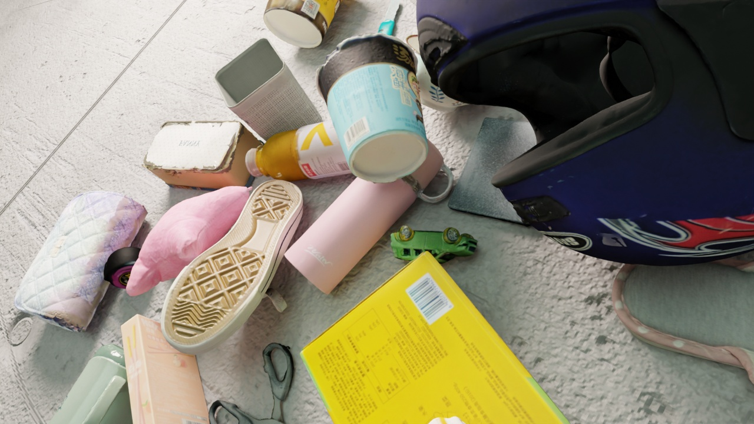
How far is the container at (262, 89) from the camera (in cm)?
72.3
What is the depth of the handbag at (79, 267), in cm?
76.2
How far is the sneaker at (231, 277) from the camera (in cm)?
61.3
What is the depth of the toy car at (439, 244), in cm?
55.0
